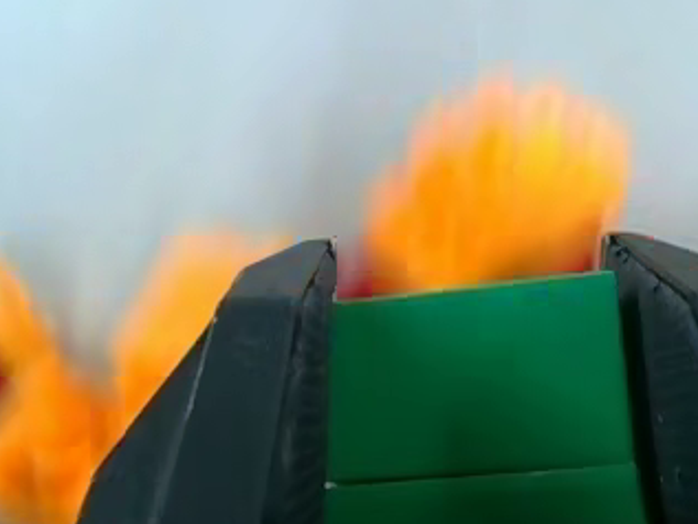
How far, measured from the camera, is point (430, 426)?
0.08m

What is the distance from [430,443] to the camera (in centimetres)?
8.3

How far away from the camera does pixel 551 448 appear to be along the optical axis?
0.08 meters

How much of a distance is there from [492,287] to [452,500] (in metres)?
0.02

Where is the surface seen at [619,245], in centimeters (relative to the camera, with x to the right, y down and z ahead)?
(3.1, -0.2, 9.6)

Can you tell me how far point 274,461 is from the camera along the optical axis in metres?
0.06

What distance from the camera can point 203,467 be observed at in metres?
0.06

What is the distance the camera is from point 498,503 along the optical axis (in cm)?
7.9

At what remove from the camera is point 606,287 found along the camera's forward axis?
8.4 cm

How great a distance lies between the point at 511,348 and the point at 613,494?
0.02 meters

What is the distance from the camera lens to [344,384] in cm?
8.8

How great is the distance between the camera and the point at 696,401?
0.07 meters

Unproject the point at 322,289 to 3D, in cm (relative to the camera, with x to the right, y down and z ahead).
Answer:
(-0.3, 0.3, 9.0)

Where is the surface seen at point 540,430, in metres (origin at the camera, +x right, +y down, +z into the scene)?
(0.018, 0.016, 0.081)
